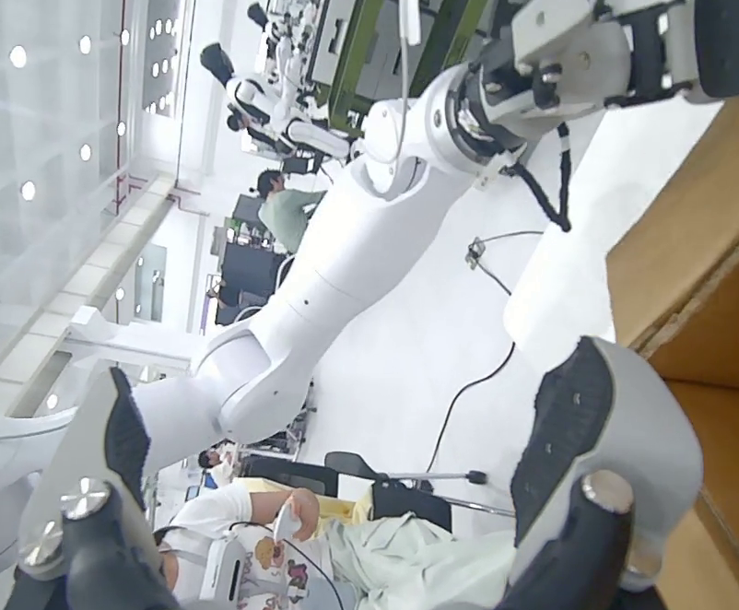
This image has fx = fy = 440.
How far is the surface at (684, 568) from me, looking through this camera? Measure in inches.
About 6.8 in.

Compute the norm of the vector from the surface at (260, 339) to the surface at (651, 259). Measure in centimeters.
About 32.3 cm apart.

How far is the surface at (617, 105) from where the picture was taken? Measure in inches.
Maybe 9.9 in.

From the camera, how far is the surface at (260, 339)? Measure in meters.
About 0.423 m.

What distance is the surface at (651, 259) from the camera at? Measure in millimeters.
Maybe 249 mm.

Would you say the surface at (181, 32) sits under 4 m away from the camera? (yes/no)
No.

